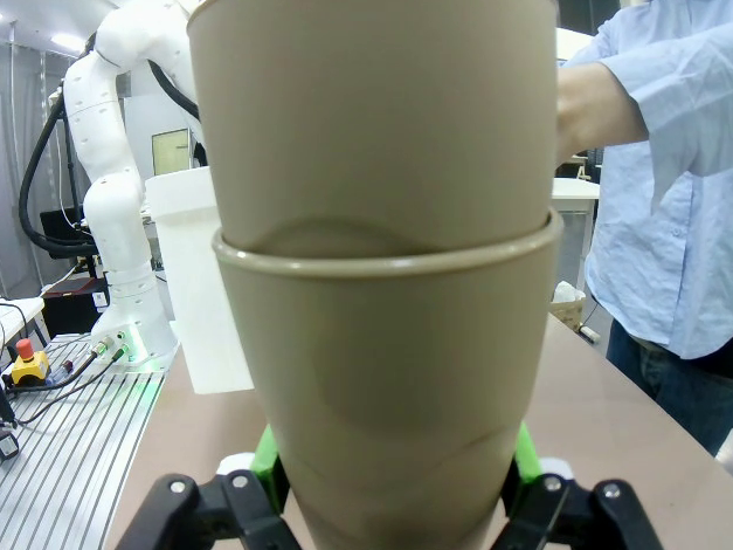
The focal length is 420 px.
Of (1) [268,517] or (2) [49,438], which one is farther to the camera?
(2) [49,438]

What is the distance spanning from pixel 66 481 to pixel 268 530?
659 millimetres

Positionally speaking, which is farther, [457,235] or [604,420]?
[604,420]

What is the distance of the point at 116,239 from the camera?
0.710 metres

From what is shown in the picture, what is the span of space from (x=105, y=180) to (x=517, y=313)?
0.805 meters

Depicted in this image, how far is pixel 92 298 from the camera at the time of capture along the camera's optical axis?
1.902m

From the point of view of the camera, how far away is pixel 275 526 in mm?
73

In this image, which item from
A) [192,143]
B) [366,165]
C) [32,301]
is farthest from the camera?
[192,143]

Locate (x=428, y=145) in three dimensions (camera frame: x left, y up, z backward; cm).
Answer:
(-0.8, 1.8, -5.5)

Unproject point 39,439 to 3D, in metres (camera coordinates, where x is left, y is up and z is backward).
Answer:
(0.591, -0.291, -0.552)

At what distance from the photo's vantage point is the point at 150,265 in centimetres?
80.9

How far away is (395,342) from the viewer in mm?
65

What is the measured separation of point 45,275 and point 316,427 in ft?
15.875

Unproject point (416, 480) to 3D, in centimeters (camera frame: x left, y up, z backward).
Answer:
(-1.0, -4.3, -8.0)

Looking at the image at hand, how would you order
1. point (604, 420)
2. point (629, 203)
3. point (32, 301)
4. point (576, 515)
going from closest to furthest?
point (576, 515), point (604, 420), point (629, 203), point (32, 301)

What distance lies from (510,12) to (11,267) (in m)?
4.516

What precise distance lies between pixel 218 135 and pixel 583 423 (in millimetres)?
473

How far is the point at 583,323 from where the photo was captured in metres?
2.488

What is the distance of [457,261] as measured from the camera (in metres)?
0.061

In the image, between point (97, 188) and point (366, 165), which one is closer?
point (366, 165)

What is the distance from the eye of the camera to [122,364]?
0.775m

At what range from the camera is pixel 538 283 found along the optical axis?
70 mm

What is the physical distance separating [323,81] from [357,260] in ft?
0.085
